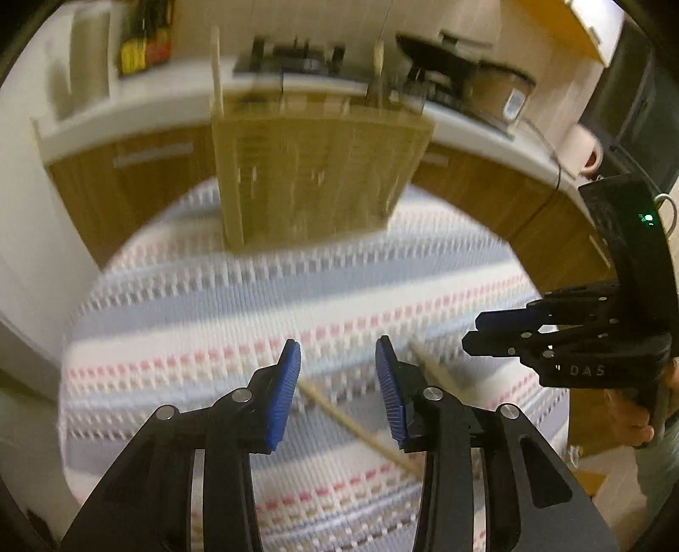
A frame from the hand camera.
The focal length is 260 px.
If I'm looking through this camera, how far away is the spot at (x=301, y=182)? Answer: 19.2 cm
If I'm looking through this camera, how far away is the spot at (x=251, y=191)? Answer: 18.5 cm
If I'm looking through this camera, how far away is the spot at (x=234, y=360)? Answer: 18.8 cm
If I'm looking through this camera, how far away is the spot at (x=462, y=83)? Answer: 51.7 cm
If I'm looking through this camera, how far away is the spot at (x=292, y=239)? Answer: 24.9 cm
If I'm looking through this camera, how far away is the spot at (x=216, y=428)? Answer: 6.1 cm
